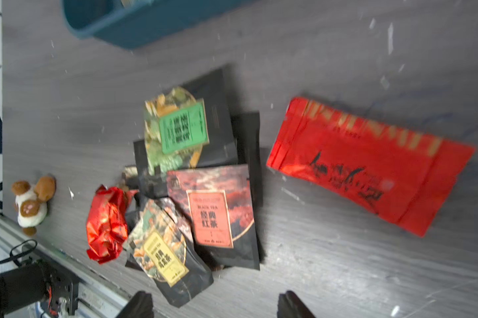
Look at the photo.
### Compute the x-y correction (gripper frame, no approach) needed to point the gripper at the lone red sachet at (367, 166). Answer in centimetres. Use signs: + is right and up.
9.3, 2.7

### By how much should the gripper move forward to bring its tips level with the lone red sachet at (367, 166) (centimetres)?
6.9

